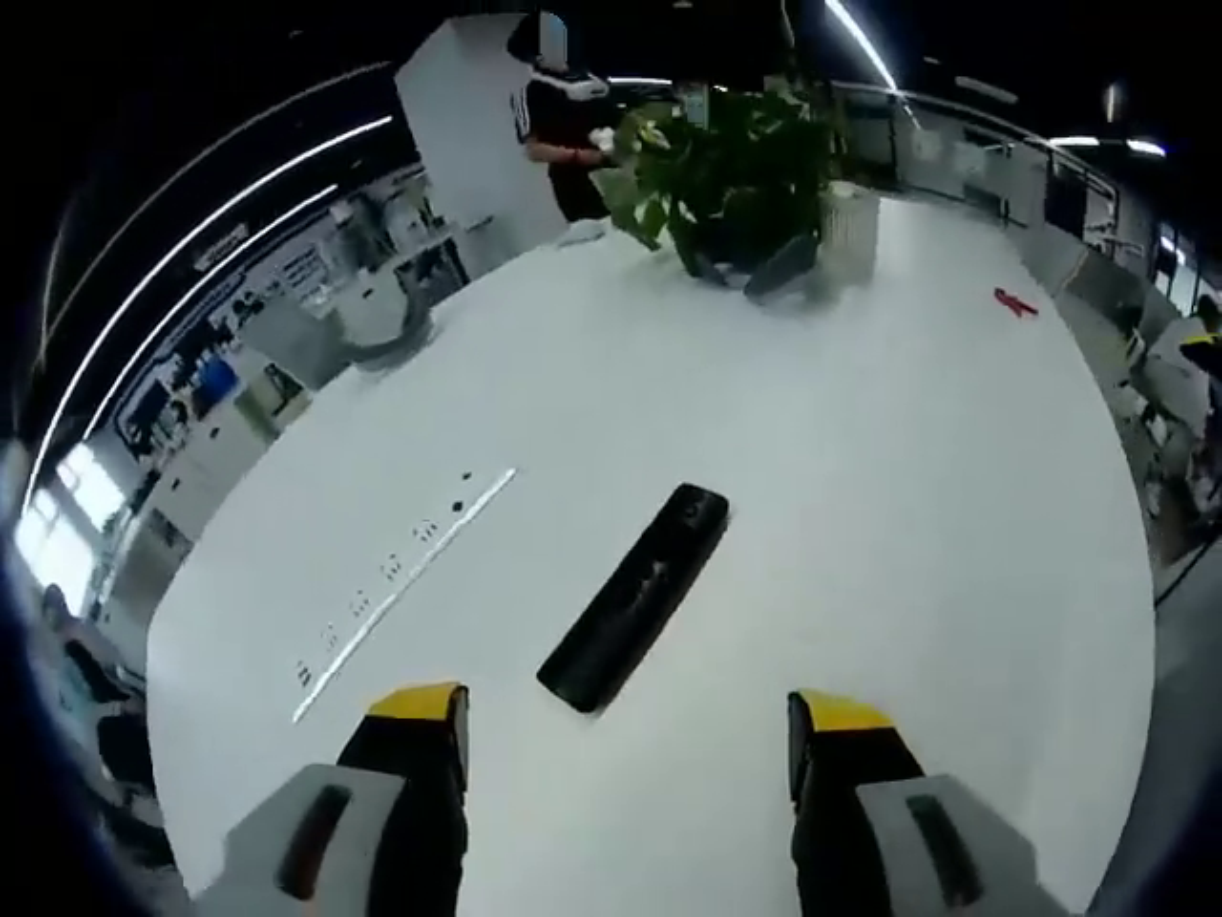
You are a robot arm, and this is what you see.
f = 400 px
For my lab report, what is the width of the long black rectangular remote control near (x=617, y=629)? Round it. 4 cm.
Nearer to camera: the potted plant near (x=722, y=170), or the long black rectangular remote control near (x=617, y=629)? The long black rectangular remote control.
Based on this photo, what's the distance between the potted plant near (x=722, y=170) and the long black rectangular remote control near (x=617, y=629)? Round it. 51 cm.
